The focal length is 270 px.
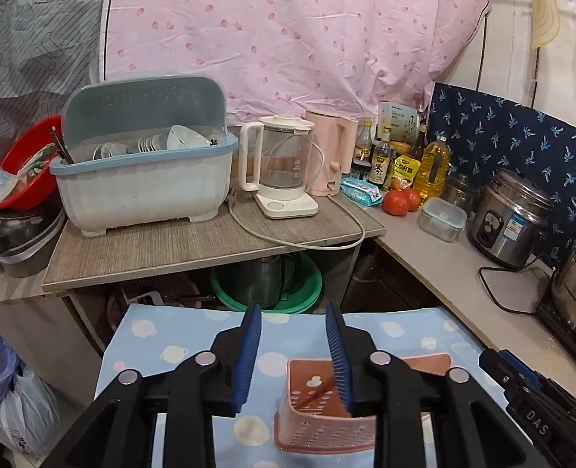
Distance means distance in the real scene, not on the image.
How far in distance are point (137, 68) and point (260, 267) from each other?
65.5 cm

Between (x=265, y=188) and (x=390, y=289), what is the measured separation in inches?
20.00

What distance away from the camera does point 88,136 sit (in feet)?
1.68

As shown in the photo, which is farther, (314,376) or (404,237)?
(404,237)

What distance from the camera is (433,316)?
49.3 centimetres

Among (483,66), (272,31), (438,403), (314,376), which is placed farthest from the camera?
(483,66)

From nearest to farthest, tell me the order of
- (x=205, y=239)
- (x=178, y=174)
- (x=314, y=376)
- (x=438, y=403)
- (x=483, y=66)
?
(x=438, y=403)
(x=314, y=376)
(x=178, y=174)
(x=205, y=239)
(x=483, y=66)

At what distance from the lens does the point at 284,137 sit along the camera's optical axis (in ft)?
1.94

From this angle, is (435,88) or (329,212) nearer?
(329,212)

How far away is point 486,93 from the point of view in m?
0.73

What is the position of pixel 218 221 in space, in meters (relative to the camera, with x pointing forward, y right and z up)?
(0.592, -0.159, 0.030)

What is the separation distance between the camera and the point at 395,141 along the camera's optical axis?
1031 millimetres

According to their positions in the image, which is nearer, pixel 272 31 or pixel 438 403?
pixel 438 403

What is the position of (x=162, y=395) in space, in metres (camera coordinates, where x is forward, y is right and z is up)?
(0.062, -0.038, -0.048)

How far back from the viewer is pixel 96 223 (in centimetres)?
45.2

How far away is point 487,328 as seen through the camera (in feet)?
1.36

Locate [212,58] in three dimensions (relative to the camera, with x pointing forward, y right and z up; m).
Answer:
(0.591, -0.210, 0.483)

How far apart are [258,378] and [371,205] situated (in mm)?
659

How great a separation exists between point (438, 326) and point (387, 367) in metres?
0.51

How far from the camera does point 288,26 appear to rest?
61.3 centimetres

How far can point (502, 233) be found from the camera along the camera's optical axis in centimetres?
58.4

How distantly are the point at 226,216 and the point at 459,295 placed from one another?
578 mm

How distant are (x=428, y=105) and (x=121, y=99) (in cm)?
123.0
